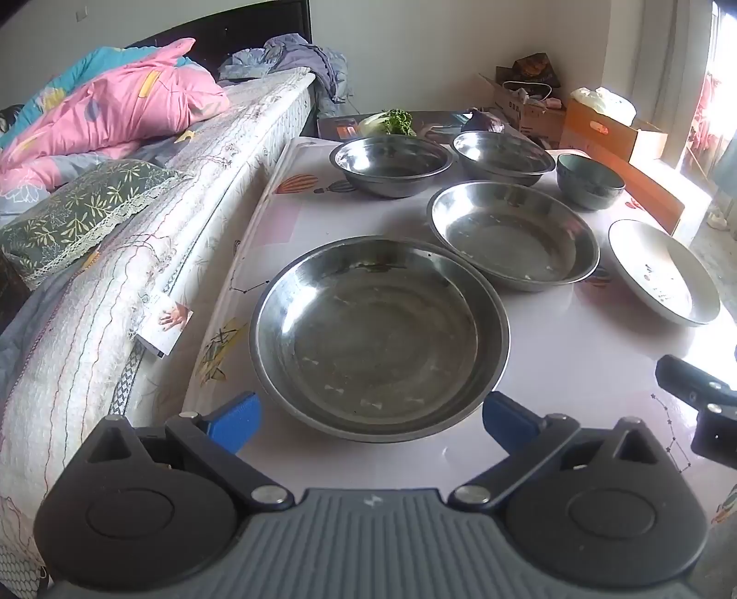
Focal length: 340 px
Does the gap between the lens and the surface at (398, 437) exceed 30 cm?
nope

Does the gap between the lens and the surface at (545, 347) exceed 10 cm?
yep

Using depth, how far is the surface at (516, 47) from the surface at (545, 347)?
around 198 cm

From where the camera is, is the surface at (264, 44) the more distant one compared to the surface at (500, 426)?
yep

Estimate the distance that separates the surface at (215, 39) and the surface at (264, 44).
around 28 cm

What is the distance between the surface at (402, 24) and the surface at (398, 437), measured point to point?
around 195 cm

